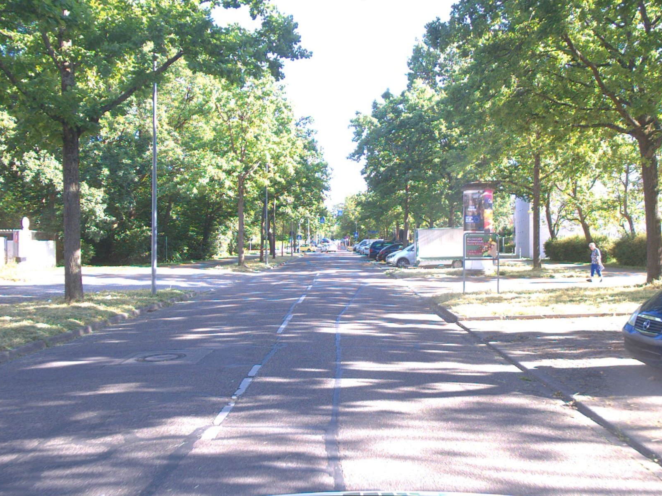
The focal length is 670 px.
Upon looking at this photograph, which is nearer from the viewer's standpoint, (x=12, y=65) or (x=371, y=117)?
(x=12, y=65)

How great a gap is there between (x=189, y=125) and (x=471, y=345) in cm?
4158

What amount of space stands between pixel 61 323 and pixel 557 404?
9752 mm

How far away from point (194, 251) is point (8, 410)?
53.1m

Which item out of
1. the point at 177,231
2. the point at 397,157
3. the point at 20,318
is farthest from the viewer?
the point at 177,231

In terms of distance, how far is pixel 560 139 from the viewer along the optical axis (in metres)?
26.1

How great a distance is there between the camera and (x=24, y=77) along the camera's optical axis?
44.9 feet

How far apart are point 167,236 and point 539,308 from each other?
4398cm

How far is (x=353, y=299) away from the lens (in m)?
18.7

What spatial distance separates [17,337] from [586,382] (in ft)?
29.6

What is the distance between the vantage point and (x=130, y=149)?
149 ft

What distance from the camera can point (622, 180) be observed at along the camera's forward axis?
125 ft

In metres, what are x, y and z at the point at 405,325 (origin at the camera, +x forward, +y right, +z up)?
(13.14, 1.47, -1.45)

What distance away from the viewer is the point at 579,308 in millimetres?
14297

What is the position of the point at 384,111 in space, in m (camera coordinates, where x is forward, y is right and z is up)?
(48.26, 3.90, 9.44)

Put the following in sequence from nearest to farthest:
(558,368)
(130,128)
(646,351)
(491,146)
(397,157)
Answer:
(646,351) < (558,368) < (491,146) < (130,128) < (397,157)

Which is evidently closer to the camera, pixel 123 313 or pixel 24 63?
pixel 24 63

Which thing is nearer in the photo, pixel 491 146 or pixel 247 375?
pixel 247 375

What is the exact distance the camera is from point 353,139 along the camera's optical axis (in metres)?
47.0

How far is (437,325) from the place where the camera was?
13075mm

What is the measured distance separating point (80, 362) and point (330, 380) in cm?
400

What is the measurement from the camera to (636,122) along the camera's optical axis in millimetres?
19202

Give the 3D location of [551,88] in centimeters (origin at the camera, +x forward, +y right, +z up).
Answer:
(2196, 736, 508)
